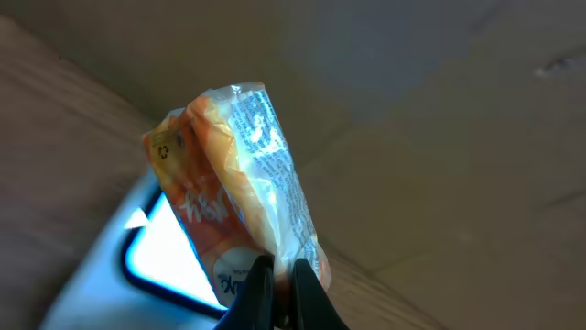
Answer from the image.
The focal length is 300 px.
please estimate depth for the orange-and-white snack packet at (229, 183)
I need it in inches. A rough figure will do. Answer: I'd estimate 3 in.
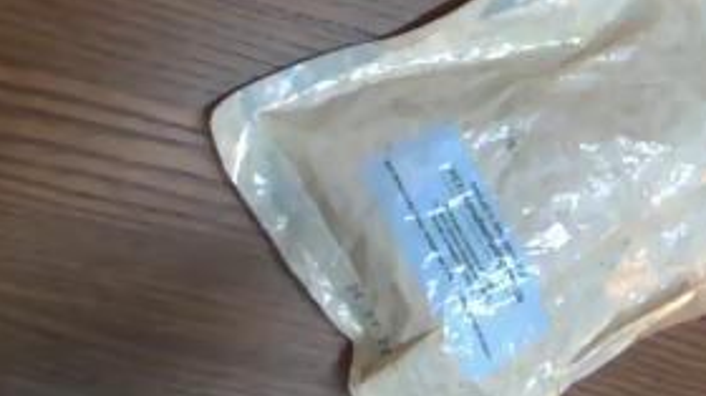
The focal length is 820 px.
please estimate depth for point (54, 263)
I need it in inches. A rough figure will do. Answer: I'd estimate 10 in.
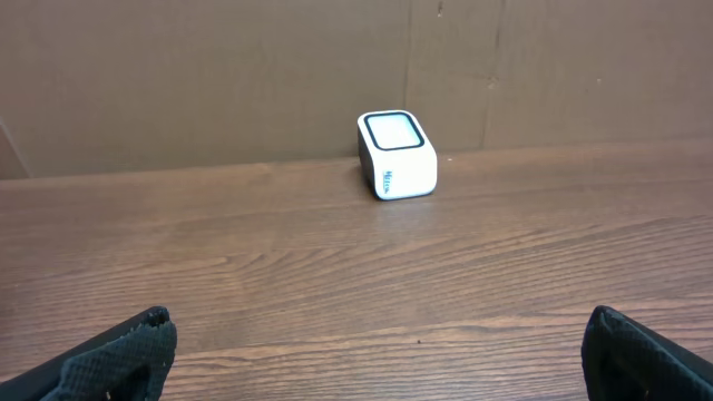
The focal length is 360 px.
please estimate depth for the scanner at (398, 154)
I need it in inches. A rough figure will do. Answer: I'd estimate 19 in.
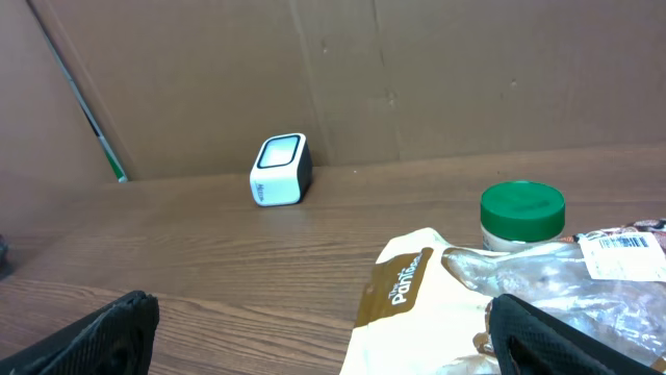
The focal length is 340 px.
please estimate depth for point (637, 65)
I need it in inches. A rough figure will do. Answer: I'd estimate 18 in.
